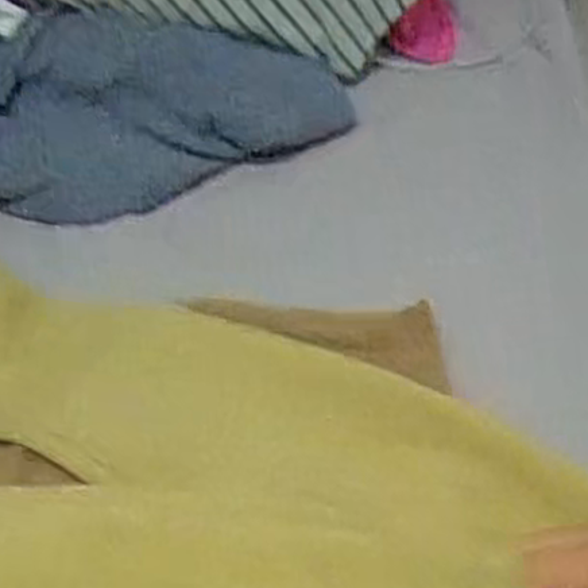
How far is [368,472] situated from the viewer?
588 millimetres

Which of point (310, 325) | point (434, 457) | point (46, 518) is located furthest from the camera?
point (310, 325)

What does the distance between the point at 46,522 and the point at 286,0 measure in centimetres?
46.1

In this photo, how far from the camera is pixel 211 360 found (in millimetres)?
629

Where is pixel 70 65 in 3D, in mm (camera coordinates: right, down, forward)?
(-164, -166, 784)

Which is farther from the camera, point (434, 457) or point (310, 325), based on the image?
point (310, 325)

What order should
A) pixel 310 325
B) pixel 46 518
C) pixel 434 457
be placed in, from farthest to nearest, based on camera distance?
pixel 310 325 → pixel 434 457 → pixel 46 518

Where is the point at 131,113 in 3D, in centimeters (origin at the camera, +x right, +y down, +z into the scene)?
(-11.9, -13.1, 78.1)

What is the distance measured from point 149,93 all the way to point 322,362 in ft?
0.89

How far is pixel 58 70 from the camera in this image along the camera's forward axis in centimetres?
78.0

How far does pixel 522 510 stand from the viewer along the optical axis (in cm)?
57.6

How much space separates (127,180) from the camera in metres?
0.78

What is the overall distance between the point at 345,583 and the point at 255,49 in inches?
17.87

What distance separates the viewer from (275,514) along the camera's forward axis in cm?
50.9

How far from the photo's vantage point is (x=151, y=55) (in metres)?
0.80

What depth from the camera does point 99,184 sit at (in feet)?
2.55

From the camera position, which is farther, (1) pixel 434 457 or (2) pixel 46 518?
(1) pixel 434 457

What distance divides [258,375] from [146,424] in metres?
0.07

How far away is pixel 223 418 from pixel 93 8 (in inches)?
14.66

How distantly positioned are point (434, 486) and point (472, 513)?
0.98 inches

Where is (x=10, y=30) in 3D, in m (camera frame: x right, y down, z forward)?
(-0.216, -0.199, 0.812)

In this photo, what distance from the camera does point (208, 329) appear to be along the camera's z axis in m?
0.64
